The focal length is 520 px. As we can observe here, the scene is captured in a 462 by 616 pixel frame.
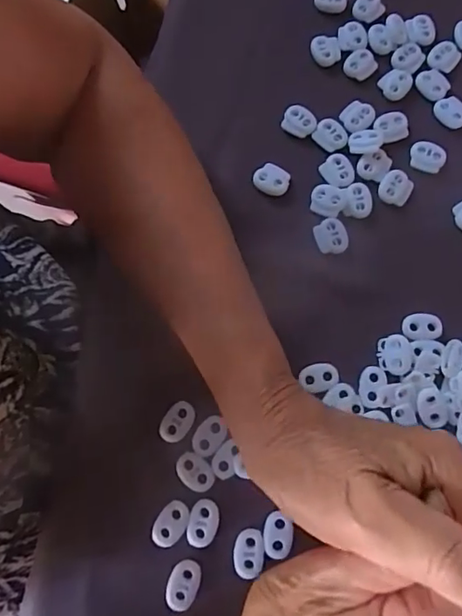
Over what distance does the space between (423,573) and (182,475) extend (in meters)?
0.142

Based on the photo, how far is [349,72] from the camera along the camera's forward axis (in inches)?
12.94

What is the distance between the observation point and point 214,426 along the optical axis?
290 mm

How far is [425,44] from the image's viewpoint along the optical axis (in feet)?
1.079

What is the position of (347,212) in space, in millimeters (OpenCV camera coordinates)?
(72, -59, 307)

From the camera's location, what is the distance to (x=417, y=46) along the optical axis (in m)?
0.325

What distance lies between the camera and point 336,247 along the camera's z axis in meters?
0.303

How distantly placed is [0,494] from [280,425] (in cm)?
15.0

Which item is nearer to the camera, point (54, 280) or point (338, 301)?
point (338, 301)

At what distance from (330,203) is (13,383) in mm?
199

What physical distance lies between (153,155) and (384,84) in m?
0.167

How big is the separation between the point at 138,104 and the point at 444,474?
0.749 feet

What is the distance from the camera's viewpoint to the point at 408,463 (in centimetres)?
19.3

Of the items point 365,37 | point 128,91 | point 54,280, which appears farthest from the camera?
point 54,280

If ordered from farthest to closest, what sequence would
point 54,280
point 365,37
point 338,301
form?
1. point 54,280
2. point 365,37
3. point 338,301

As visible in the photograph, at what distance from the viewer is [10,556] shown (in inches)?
11.93

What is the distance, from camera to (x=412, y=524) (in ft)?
0.589

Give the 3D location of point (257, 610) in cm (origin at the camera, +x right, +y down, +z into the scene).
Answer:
(1.2, 12.3, 22.2)

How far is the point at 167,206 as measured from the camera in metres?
0.264

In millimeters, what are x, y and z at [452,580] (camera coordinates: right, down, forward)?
(74, 90, 173)

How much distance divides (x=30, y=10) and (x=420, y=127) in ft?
0.756

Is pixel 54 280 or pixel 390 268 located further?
pixel 54 280
